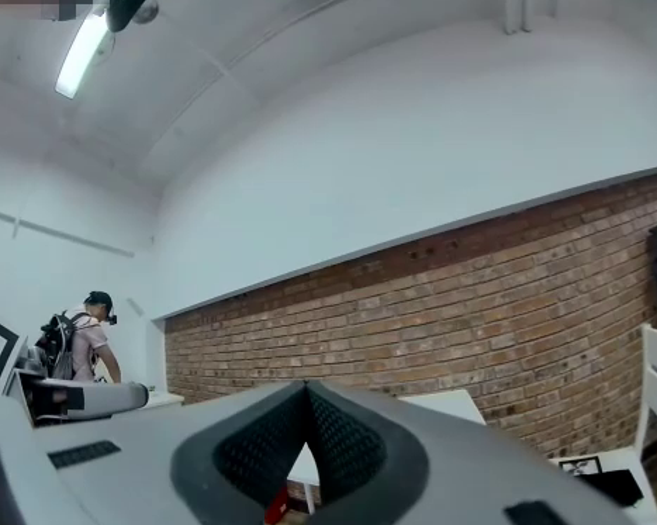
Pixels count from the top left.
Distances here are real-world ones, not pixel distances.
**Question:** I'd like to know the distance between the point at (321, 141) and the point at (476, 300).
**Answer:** Approximately 118.4 cm.

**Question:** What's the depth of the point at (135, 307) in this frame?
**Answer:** Somewhere near 162.4 cm.

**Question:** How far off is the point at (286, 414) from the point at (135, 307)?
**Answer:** Straight line: 248.7 cm.

